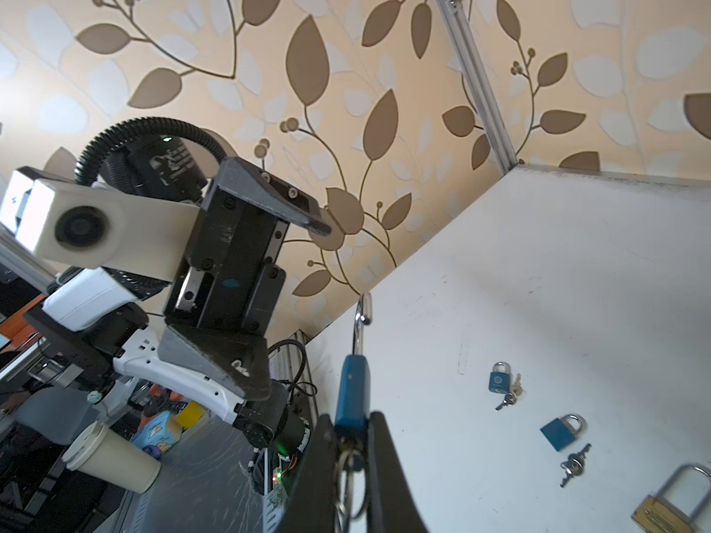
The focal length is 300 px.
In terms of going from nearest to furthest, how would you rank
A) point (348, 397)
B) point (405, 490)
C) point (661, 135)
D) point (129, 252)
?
1. point (405, 490)
2. point (348, 397)
3. point (129, 252)
4. point (661, 135)

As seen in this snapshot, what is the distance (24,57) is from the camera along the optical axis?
51.1cm

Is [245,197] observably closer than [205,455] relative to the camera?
Yes

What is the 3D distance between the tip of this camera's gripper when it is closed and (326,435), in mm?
16

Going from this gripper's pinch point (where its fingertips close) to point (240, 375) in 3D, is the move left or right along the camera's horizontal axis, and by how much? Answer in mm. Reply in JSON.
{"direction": "left", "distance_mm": 60}

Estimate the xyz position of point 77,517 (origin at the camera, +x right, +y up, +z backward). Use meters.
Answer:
(-1.079, -0.909, -1.172)

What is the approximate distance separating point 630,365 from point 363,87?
26.21 inches

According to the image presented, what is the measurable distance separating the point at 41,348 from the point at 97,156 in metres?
0.814

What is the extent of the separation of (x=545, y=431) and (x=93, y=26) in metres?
0.918

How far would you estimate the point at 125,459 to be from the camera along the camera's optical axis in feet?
2.300

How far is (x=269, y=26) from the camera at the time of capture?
0.591 m

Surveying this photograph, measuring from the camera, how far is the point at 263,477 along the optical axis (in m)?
0.543

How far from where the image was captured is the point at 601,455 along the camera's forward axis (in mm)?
318

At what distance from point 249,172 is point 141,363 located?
0.404 m

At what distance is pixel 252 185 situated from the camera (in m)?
0.168

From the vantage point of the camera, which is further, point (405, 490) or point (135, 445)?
point (135, 445)

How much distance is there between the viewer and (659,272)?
1.333 ft

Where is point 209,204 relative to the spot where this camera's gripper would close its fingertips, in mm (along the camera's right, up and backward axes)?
(-89, 85, -90)

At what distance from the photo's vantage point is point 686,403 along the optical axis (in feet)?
1.008

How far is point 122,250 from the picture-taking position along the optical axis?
162 millimetres

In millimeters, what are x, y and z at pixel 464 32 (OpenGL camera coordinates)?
(250, 504, -675)

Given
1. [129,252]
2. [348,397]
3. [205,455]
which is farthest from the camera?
[205,455]

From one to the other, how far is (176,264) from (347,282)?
65.7 centimetres

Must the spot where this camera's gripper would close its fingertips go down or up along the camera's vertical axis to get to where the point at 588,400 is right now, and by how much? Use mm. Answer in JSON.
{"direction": "down", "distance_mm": 99}

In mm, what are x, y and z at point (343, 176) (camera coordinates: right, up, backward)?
(-28, 211, -736)

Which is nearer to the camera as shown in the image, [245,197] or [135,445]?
[245,197]

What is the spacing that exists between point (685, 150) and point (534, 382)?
16.85 inches
